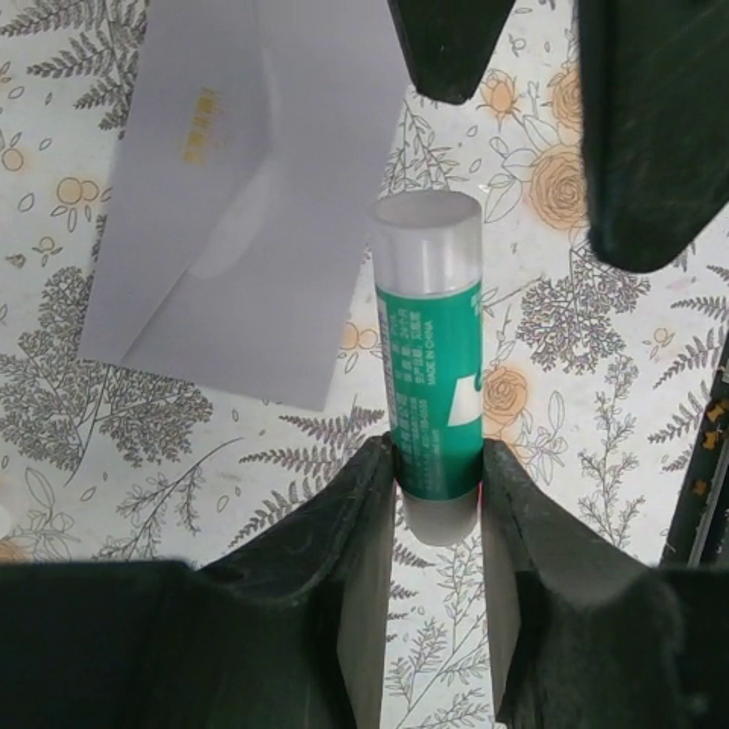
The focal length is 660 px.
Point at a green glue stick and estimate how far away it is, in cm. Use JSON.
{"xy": [429, 219], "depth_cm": 10.7}
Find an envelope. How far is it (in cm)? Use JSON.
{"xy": [272, 82], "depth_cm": 28.3}
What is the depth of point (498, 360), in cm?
32.6
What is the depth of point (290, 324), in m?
0.30
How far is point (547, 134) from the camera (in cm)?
31.1
